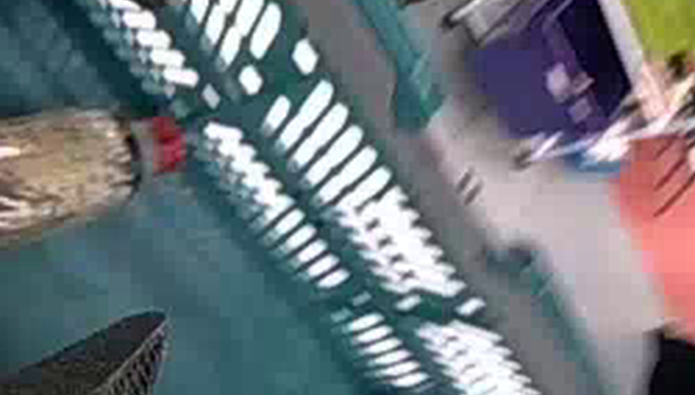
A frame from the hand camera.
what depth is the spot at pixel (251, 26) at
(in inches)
11.8in
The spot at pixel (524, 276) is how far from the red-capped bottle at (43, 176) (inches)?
10.1in
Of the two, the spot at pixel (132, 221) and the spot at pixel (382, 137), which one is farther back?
The spot at pixel (132, 221)
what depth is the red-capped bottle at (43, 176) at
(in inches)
13.1in
